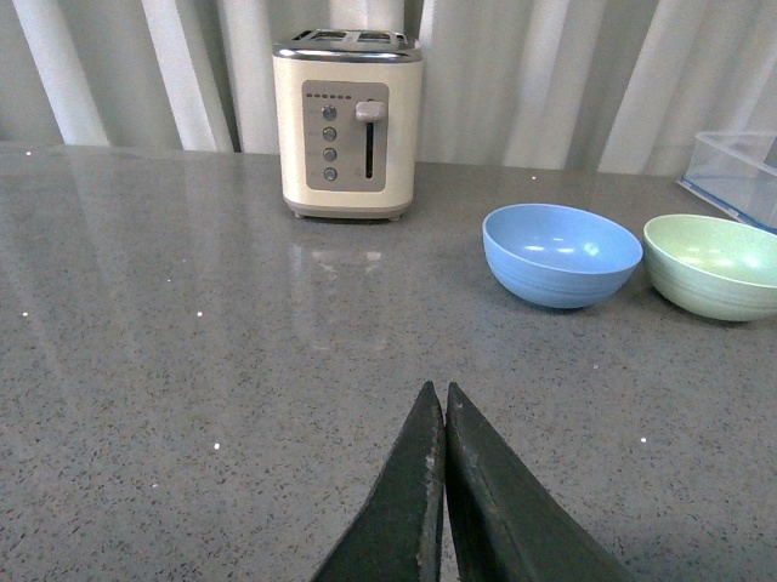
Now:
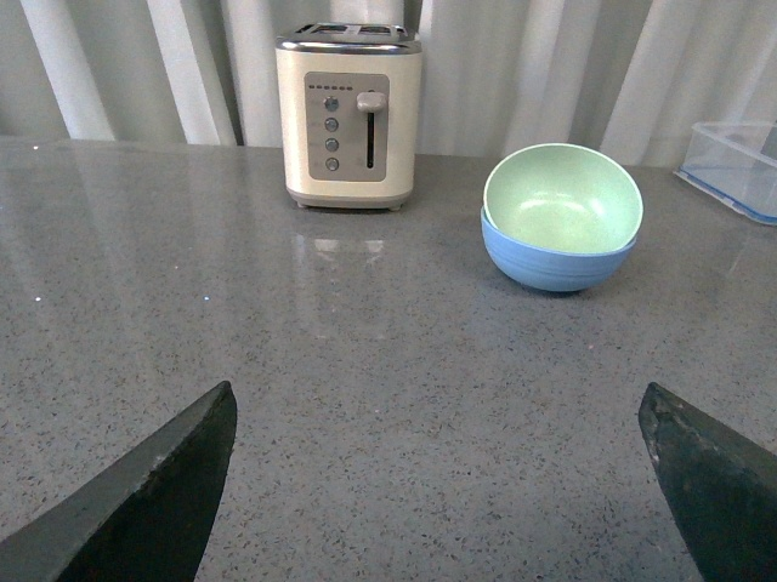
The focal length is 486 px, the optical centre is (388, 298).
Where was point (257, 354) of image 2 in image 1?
[251, 374]
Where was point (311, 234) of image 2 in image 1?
[308, 245]
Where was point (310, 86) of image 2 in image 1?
[307, 95]
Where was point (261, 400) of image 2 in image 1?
[255, 425]
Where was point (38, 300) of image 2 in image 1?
[25, 315]
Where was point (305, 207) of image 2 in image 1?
[302, 218]
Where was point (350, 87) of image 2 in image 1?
[348, 96]
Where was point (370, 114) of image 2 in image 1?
[369, 124]
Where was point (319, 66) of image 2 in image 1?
[317, 74]
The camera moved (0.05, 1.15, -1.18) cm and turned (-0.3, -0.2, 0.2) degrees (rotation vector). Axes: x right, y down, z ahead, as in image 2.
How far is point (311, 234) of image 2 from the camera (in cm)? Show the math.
In image 1: (308, 245)
Lens distortion: small
With the camera's turn undone = (308, 245) rotated by (0.3, 0.2, -0.2) degrees = (310, 243)
Parallax in y = 243 - 234 = 9 px, too small to triangulate
Estimated depth ≈ 51.9 cm
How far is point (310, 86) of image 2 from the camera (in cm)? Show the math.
In image 1: (307, 95)
Lens distortion: small
With the camera's turn undone = (307, 95) rotated by (0.3, 0.2, -0.2) degrees = (308, 92)
Parallax in y = 92 - 86 = 6 px, too small to triangulate
Estimated depth ≈ 47.9 cm
